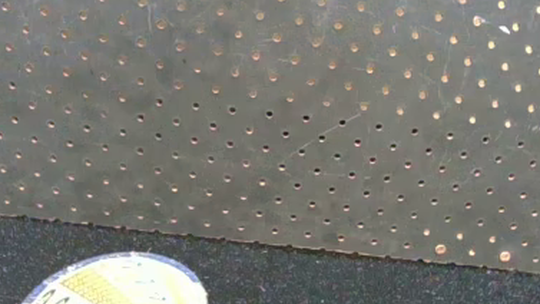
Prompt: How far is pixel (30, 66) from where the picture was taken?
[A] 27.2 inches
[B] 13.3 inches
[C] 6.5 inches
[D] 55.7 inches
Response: [B] 13.3 inches

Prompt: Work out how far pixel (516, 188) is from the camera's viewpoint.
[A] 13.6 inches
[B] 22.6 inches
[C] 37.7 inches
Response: [A] 13.6 inches

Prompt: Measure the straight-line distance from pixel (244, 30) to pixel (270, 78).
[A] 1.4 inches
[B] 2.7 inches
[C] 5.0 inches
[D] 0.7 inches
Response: [A] 1.4 inches

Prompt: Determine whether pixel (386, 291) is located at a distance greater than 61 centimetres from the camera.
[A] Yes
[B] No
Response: [B] No

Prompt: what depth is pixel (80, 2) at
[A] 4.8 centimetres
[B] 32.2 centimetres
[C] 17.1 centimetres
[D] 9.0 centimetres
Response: [B] 32.2 centimetres

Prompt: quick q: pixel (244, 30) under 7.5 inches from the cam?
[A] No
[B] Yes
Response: [A] No

